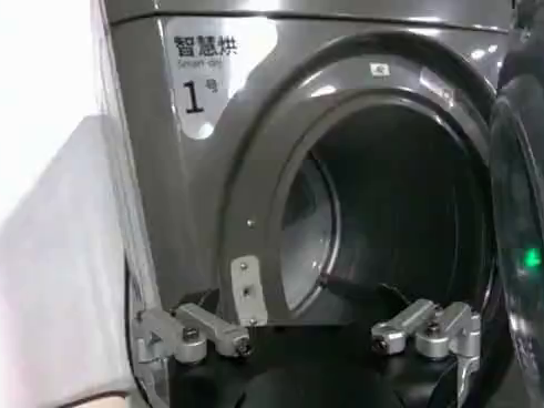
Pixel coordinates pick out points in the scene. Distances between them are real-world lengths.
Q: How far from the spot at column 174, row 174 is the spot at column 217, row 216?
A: 6.4 cm
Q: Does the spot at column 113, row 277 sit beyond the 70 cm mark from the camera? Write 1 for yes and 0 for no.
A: 1
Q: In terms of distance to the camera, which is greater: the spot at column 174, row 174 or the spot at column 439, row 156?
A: the spot at column 439, row 156
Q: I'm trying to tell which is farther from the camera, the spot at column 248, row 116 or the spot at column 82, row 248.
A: the spot at column 82, row 248
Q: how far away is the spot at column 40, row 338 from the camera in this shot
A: 102.9 cm
